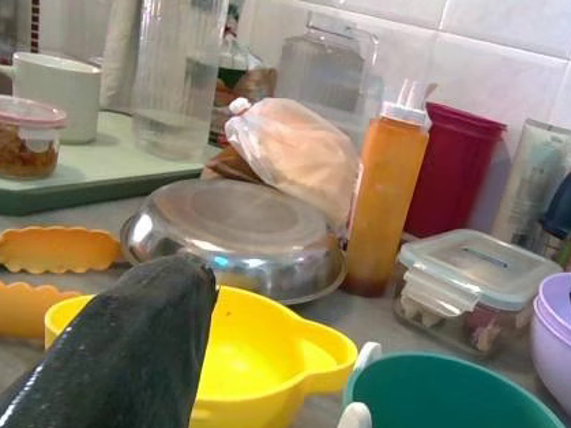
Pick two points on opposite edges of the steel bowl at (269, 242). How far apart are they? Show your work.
True span: about 16.5 cm
Endpoints: (140, 208), (344, 263)
Span in pixels = sqrt((344 - 140)^2 + (263 - 208)^2) = 211 px
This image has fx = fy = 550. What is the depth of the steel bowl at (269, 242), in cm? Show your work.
Distance = focal length * true span / span in pixels = 550 * 16.5 / 211 = 43.0 cm
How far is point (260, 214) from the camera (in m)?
0.444
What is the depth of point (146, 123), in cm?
66.4
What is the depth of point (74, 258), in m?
0.396
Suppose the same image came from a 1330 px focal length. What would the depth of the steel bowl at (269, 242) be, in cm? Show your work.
Distance = focal length * true span / span in pixels = 1330 * 16.5 / 211 = 104.0 cm
